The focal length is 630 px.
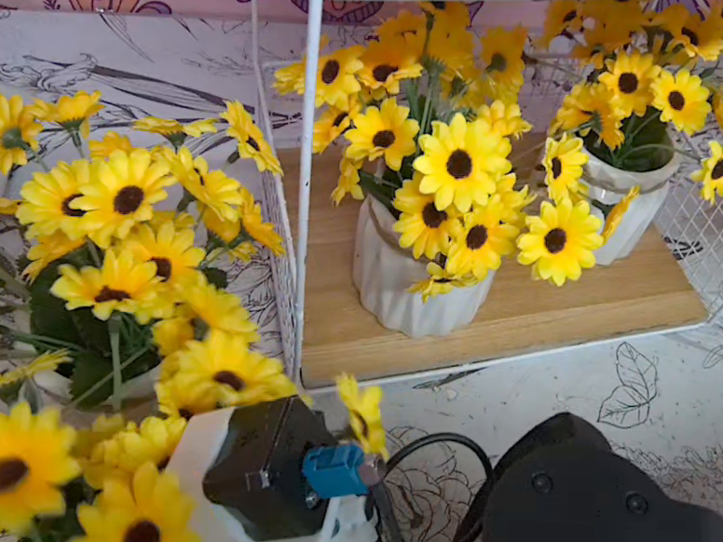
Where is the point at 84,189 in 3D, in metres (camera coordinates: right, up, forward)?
(-0.104, 0.029, 0.251)

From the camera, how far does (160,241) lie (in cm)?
25.6

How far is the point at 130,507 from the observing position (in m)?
0.184

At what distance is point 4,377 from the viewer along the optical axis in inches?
10.55

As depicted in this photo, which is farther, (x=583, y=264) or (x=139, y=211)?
(x=583, y=264)

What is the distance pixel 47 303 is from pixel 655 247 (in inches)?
15.69

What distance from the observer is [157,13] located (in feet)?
2.063

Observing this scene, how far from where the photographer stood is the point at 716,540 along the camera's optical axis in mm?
170

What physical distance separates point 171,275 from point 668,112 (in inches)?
10.98

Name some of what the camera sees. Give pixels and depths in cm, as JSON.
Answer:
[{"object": "sunflower pot", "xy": [8, 480], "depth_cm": 19.4}]

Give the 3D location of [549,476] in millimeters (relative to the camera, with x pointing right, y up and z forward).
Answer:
(57, -58, 185)

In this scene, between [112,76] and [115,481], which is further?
[112,76]

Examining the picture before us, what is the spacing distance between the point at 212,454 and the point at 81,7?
564 millimetres

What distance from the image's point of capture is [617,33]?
1.181 feet

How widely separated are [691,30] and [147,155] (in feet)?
0.981

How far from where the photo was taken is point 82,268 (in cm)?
25.2

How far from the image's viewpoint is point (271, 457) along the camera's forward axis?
0.571 ft

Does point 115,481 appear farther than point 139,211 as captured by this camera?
No
